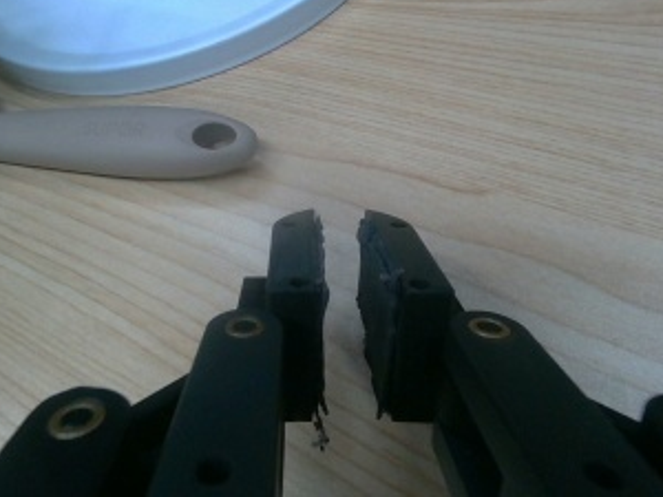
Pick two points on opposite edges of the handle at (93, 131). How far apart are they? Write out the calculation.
Real size ≈ 2.1 cm
Edges: (93, 109), (93, 173)
Size in pixels = 173 - 109 = 64 px
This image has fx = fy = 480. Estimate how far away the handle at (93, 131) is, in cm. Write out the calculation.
Depth = focal length * real size / size in pixels = 480 * 2.1 / 64 = 15.8 cm
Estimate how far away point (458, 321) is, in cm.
7.2
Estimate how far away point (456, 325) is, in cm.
7.1
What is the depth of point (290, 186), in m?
0.148
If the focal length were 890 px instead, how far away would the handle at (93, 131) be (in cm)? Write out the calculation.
Depth = focal length * real size / size in pixels = 890 * 2.1 / 64 = 29.2 cm
